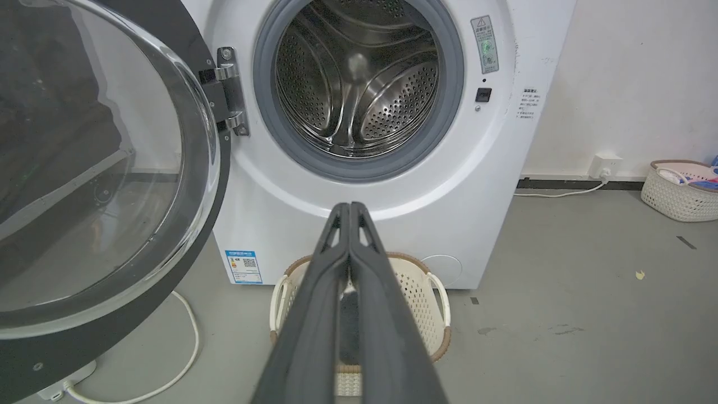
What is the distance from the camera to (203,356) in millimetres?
545

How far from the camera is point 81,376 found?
492mm

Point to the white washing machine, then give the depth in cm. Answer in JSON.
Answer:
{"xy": [482, 186], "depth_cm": 50.1}

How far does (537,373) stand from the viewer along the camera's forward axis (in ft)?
1.704

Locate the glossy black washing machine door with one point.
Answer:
[101, 168]

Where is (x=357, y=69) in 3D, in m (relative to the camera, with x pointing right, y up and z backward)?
(0.001, 0.349, -0.757)

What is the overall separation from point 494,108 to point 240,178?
45.9 centimetres

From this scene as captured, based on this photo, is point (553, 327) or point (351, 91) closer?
point (553, 327)

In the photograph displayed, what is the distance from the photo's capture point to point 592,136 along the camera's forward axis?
39.00 inches

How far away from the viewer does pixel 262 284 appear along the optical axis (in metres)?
0.657

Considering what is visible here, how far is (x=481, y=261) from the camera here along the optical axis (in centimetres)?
60.4

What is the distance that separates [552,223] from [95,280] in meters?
1.146

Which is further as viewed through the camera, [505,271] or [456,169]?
[505,271]

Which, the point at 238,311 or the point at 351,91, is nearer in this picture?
the point at 238,311

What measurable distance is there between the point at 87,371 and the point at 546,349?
928 mm

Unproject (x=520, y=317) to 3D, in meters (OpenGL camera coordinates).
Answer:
(0.380, -0.284, -0.624)

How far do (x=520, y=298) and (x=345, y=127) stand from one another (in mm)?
659

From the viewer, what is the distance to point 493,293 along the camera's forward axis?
26.87 inches

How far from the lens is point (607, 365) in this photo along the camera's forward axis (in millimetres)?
527
